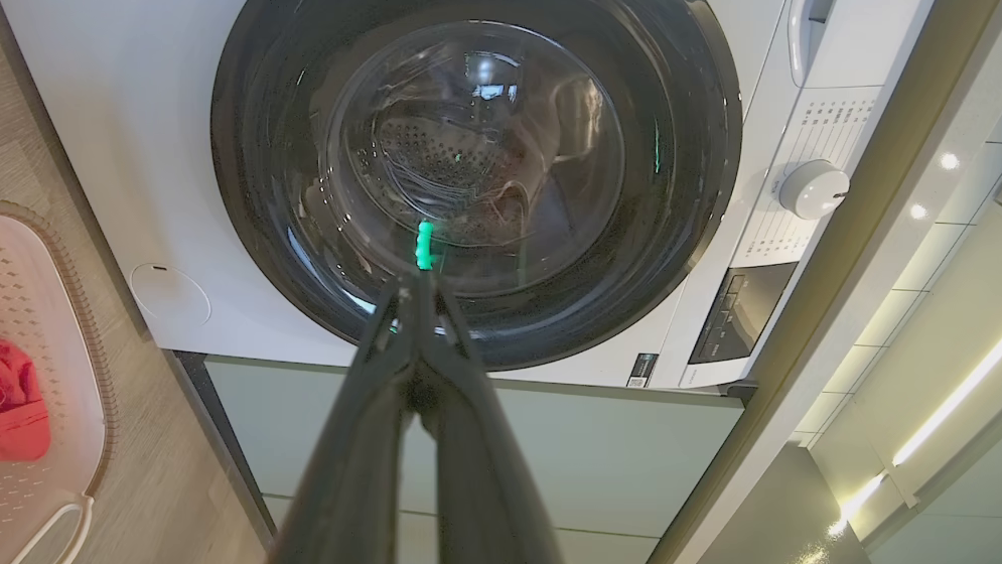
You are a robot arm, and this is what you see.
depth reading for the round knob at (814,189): 0.422 m
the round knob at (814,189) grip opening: 0.049 m
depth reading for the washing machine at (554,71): 0.426 m
